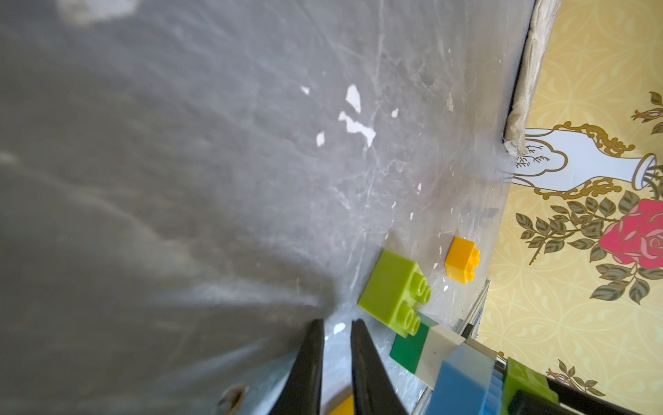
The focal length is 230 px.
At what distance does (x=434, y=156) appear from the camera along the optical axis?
0.503 ft

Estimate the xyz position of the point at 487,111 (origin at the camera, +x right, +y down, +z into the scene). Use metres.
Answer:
(0.154, -0.086, 0.231)

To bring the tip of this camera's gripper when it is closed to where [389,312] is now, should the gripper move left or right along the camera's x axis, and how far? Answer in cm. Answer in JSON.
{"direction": "right", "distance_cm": 2.6}

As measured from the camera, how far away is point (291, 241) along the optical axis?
7.6 cm

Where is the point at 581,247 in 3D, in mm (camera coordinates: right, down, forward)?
(552, 92, 513)

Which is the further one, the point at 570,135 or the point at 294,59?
the point at 570,135

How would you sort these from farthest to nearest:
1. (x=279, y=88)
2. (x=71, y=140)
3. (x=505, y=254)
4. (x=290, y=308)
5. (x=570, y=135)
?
(x=505, y=254), (x=570, y=135), (x=290, y=308), (x=279, y=88), (x=71, y=140)

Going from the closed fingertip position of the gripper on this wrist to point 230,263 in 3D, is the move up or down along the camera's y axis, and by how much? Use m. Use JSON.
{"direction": "up", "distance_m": 0.035}

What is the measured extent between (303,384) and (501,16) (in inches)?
11.42

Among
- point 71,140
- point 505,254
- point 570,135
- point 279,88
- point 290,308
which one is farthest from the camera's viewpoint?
point 505,254

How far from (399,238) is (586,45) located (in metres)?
0.692

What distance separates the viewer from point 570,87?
50.6 centimetres

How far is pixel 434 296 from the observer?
229 millimetres

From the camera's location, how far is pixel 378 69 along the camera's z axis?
3.57 inches

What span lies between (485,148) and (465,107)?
0.341ft

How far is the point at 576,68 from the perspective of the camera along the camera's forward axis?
498 mm

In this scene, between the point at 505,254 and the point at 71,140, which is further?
the point at 505,254

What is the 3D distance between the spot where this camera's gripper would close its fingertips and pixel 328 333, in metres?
0.009

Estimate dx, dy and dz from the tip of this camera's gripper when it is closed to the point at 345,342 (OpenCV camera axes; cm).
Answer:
(0.6, 1.6, 2.2)

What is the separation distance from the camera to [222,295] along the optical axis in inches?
2.45

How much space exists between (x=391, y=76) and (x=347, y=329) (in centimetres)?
11.3

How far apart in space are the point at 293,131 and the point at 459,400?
0.129m

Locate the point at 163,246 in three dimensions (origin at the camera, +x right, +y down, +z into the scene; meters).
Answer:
(-0.037, 0.009, 0.050)

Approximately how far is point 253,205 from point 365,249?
2.58 inches

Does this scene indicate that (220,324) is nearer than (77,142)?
No

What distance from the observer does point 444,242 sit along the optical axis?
8.48 inches

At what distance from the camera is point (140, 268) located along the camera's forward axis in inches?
1.87
